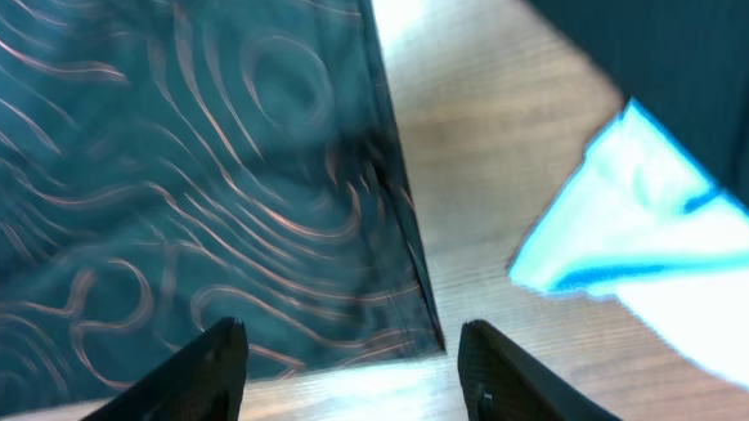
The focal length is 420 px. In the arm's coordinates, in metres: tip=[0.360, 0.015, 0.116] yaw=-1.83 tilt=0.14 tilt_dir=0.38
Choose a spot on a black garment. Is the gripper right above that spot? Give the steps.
Black garment: at (665, 16)
Spot straight below the gripper: (373, 179)
Error right in the picture ≈ 0.119 m
Error up in the picture ≈ 0.077 m
Picture right, in the arm's axes = (cos(yaw), sin(yaw)) = (cos(-1.83), sin(-1.83)) = (-0.256, -0.967)
Picture up, in the arm's axes = (-sin(yaw), cos(yaw)) = (0.967, -0.256)
Move = error right * picture right + error up * picture up = 0.119 * (-0.256, -0.967) + 0.077 * (0.967, -0.256) = (0.044, -0.135) m
New position = tip + move = (0.360, 0.015) + (0.044, -0.135) = (0.404, -0.120) m
Length of the move = sqrt(0.044^2 + (-0.135)^2) = 0.142 m
Lined up (within 0.02 m)? 0.142 >= 0.02, so no
